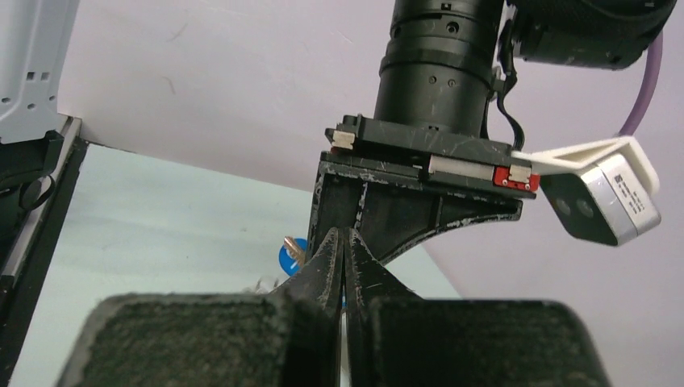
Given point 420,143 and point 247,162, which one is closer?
point 420,143

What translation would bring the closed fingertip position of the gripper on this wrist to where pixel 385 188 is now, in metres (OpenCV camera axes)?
(0.021, -0.020, 0.023)

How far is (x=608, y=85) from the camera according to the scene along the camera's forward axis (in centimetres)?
60.0

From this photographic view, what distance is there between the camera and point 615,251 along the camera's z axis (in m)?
0.551

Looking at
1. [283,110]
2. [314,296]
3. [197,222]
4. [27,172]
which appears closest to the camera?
[314,296]

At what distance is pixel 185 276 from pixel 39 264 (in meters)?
0.149

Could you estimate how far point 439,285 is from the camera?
741 mm

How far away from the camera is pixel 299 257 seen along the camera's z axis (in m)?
0.187

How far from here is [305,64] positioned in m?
0.697

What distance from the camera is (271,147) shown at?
2.557 feet

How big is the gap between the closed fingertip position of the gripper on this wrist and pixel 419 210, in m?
0.048

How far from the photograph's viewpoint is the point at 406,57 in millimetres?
167

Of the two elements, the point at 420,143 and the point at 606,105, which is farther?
the point at 606,105

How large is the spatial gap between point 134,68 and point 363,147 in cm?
60.4

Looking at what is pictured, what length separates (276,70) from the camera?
68.3 centimetres

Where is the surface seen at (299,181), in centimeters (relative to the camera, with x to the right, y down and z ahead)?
(-11.2, -3.3, 86.5)

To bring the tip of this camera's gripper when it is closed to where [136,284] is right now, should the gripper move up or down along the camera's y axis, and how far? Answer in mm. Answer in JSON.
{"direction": "down", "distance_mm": 88}

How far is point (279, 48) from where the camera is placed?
661 millimetres

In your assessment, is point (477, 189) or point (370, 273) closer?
point (370, 273)

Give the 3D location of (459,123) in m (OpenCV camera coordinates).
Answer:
(0.054, -0.033, 0.163)

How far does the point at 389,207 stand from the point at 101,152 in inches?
22.82

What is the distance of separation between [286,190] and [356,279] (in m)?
0.687

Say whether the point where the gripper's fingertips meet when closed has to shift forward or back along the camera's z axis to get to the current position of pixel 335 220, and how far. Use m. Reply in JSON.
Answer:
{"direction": "forward", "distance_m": 0.028}

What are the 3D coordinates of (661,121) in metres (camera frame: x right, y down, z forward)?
(0.488, -0.113, 0.530)

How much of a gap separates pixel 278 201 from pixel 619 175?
1.997ft

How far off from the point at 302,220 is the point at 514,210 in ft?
1.824

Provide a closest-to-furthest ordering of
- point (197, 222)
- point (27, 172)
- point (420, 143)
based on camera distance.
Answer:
point (420, 143)
point (27, 172)
point (197, 222)
